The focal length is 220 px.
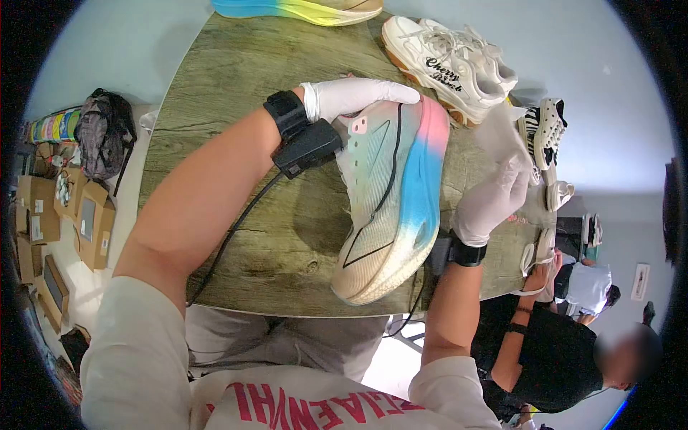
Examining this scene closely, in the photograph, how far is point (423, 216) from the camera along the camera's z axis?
211 millimetres

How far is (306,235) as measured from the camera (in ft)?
0.921

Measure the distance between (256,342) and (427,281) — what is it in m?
0.336

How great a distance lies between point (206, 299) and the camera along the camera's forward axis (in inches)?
9.14

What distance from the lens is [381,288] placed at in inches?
7.56

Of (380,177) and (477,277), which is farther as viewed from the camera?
(477,277)

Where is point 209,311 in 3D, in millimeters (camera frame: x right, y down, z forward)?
(-253, 187, 326)

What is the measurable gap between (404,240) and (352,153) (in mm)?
101

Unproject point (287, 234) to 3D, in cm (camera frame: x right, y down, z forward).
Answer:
(-7.2, 2.9, 27.3)

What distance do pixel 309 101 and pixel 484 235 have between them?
0.274 m

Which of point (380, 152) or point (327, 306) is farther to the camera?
point (327, 306)

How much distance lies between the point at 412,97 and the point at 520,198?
18.6 cm

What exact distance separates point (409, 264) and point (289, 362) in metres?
0.345

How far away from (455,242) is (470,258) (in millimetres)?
33

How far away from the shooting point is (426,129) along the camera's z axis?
24.3 centimetres

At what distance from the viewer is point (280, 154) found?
0.222 m

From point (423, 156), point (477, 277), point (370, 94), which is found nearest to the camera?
point (370, 94)

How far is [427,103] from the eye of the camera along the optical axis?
0.254m

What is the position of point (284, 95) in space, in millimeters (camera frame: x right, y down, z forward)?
(-65, -126, 210)

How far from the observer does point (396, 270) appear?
0.627ft

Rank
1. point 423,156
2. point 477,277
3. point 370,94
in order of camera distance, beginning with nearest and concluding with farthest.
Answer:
point 370,94 < point 423,156 < point 477,277

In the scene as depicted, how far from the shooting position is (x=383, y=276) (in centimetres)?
19.2
